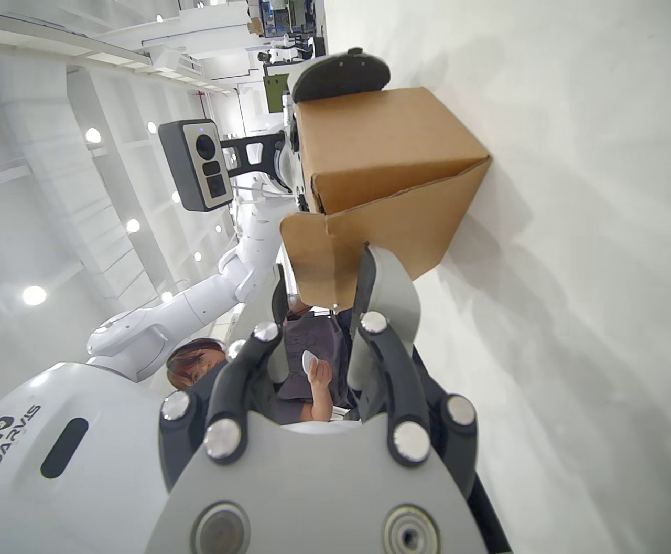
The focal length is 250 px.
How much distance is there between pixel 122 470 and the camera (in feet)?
0.872

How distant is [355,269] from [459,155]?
0.229ft

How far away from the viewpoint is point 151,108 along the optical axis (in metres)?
5.363

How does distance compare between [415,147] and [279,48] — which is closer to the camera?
[415,147]

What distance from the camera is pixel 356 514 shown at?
0.149 ft

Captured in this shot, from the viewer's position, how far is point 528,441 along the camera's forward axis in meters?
0.099

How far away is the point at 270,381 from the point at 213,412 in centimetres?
2.4

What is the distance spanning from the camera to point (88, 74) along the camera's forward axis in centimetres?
378.7

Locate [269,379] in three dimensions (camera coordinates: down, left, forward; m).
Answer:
(0.036, 0.019, 0.080)

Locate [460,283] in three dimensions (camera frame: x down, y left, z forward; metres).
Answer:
(0.009, -0.078, 0.143)

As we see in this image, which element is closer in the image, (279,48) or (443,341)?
(443,341)

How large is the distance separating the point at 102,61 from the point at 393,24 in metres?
6.347

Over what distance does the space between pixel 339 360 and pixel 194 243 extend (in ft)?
21.963

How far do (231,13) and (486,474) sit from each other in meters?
6.697

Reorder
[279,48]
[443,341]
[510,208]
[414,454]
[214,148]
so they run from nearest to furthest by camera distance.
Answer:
1. [414,454]
2. [510,208]
3. [443,341]
4. [214,148]
5. [279,48]

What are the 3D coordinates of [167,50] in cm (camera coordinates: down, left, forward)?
(-429.5, 314.6, 456.9)

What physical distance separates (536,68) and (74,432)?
0.497 meters

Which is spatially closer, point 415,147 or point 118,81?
point 415,147

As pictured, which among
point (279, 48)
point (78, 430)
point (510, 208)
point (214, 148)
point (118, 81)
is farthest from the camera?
point (118, 81)

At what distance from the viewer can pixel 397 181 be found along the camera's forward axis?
107mm

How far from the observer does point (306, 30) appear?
4.089 m

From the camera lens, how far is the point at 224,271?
0.533 m

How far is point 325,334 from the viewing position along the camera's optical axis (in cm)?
92.8
